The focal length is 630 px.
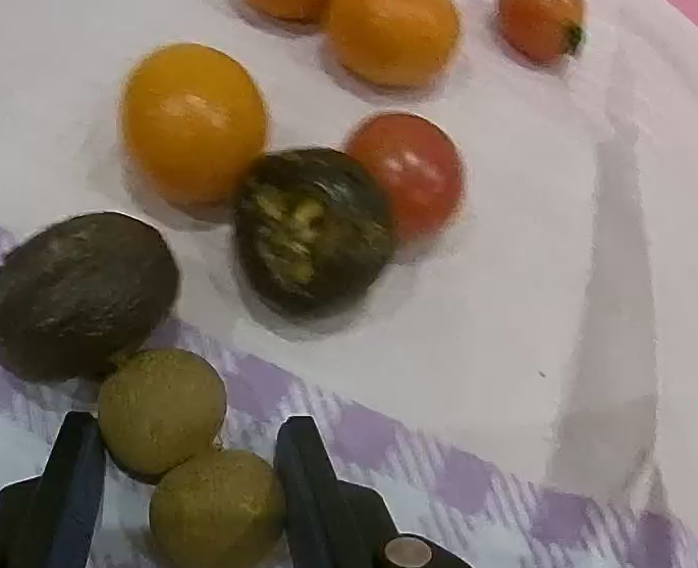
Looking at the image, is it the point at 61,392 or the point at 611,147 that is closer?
the point at 61,392

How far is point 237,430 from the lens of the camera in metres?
0.127

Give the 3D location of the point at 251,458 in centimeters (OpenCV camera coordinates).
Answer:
(-1.7, 3.1, 10.9)

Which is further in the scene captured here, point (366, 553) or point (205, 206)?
point (205, 206)

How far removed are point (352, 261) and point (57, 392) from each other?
6.7 cm

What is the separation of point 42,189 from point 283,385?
77 mm

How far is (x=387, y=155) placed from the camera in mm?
138

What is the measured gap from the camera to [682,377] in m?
0.158

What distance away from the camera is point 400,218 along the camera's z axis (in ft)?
0.463

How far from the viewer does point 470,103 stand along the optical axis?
188 millimetres

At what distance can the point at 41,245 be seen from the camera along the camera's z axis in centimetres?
10.9

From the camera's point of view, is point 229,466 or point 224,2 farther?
point 224,2

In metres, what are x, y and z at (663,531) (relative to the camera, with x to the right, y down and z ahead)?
(0.077, 0.056, 0.126)

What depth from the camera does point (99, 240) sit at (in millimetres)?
111

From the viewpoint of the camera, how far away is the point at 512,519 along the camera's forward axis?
0.434ft

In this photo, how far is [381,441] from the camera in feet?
0.439

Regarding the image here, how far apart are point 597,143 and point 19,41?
0.186 metres

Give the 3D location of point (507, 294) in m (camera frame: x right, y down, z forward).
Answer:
(0.041, 0.003, 0.159)

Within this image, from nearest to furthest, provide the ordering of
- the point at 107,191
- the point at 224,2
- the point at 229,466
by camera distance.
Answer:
the point at 229,466, the point at 107,191, the point at 224,2

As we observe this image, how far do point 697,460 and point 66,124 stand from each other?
0.195m

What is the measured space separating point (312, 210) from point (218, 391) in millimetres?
39

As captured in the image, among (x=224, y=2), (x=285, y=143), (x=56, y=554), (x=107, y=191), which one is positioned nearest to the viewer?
(x=56, y=554)

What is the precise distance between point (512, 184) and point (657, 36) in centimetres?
12.8
